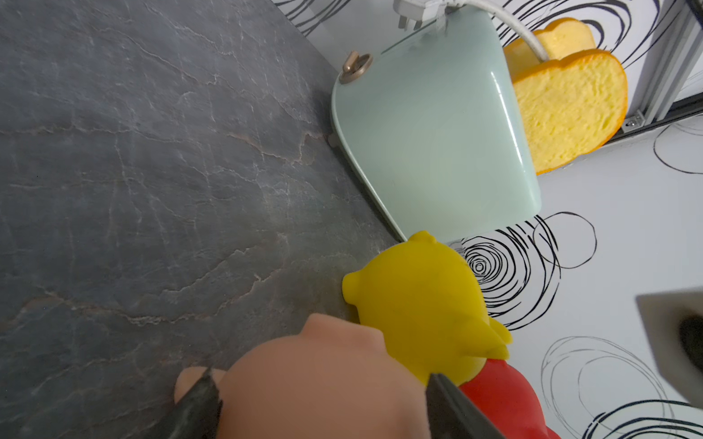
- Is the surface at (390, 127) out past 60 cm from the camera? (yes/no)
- no
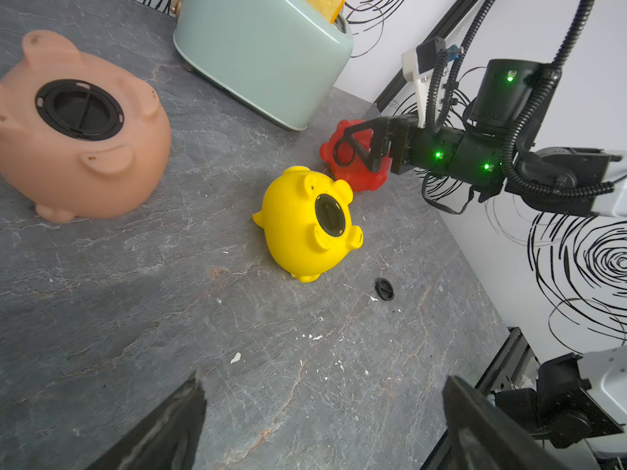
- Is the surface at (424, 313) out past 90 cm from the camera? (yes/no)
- no
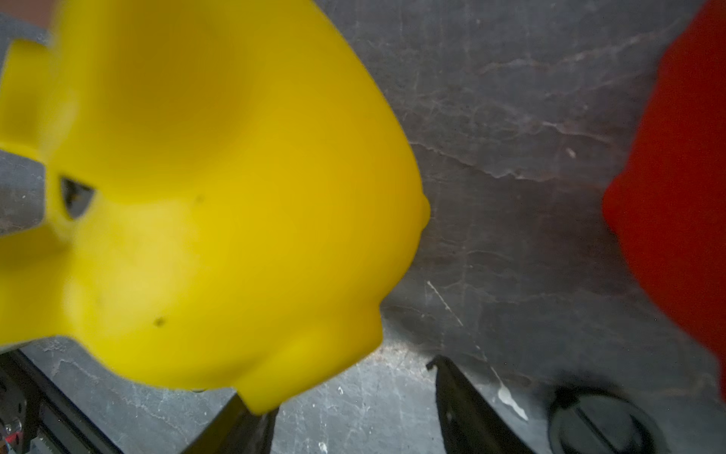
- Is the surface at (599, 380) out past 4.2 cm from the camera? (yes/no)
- yes
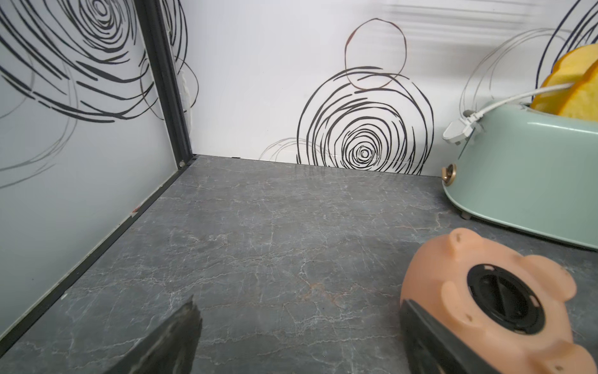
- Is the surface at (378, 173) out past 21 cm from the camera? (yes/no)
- yes
